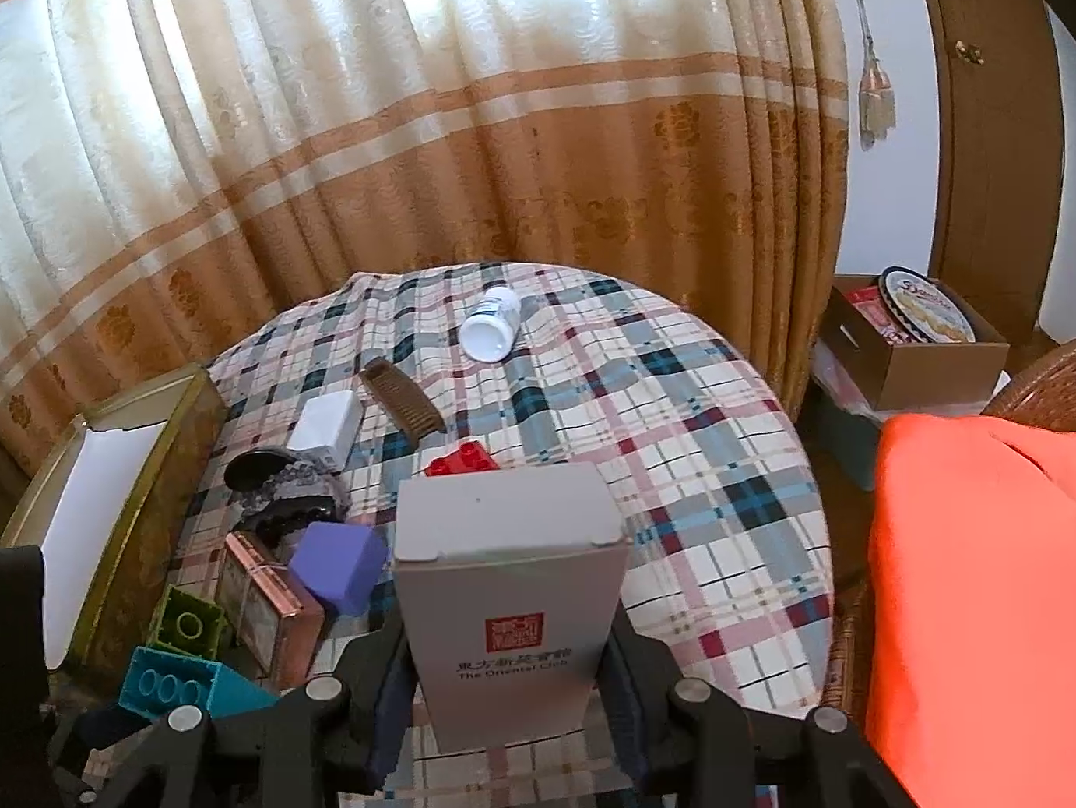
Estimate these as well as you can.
Before I do anything, I need to know how wide the grey carton is. [mm] Reply in plain English.
The estimated width of the grey carton is 41 millimetres.
Before I do anything, I need to know how wide the white bottle is. [mm] Reply in plain English.
The estimated width of the white bottle is 36 millimetres.
Work out how far the teal brick is from the camera's viewpoint. [mm] Reply in plain English.
From where the picture was taken, the teal brick is about 144 millimetres away.
If you stretched a string from the white plug @ column 328, row 425 straight to the white bottle @ column 491, row 323, how long would it be? [mm] Reply in plain English.
As the crow flies, the white plug to the white bottle is 118 millimetres.
Does the grey carton or the white bottle sit farther from the camera? Reply in plain English.
Of the two, the grey carton and the white bottle, the farther is the white bottle.
